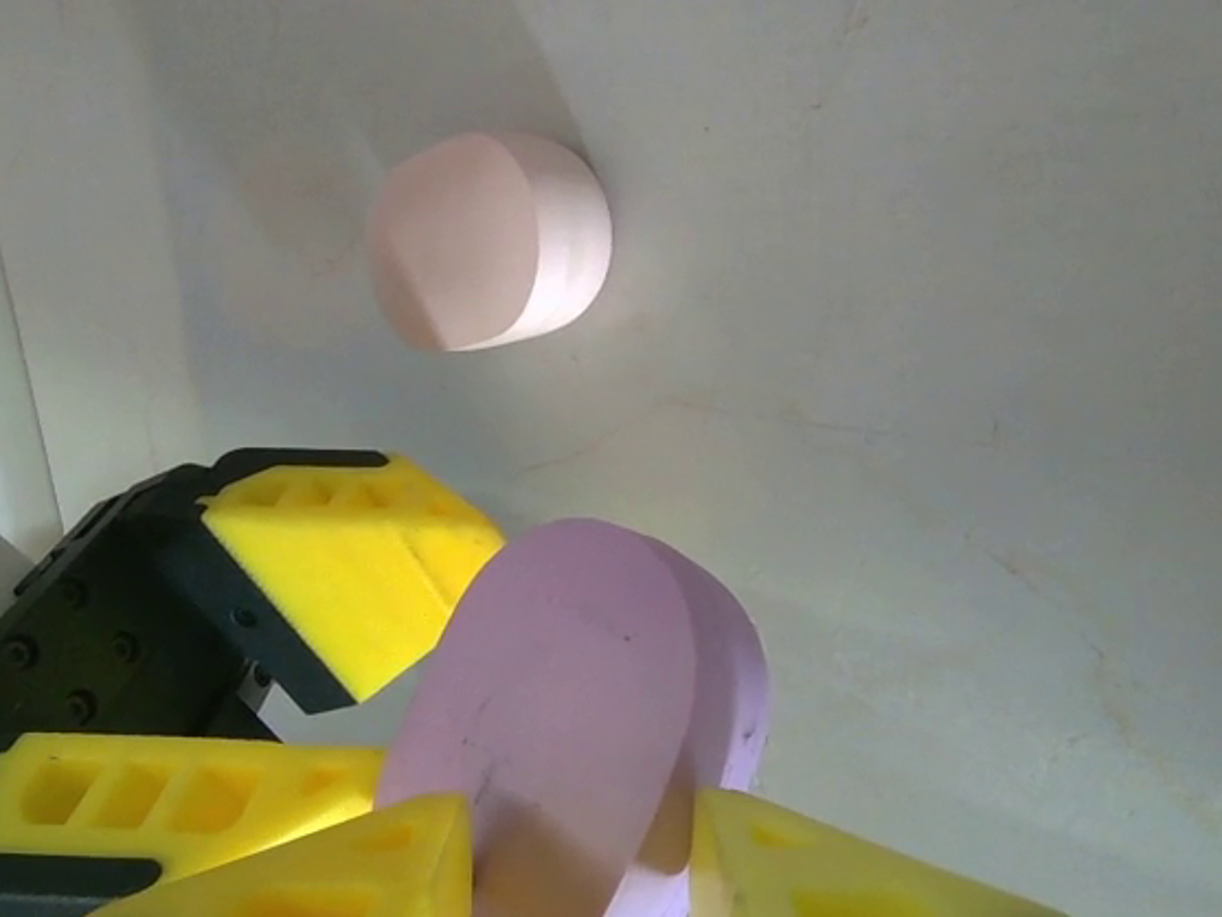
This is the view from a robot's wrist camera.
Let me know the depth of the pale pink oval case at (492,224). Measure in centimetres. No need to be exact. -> Approx. 16 centimetres
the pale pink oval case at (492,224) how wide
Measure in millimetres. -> Approx. 38 millimetres
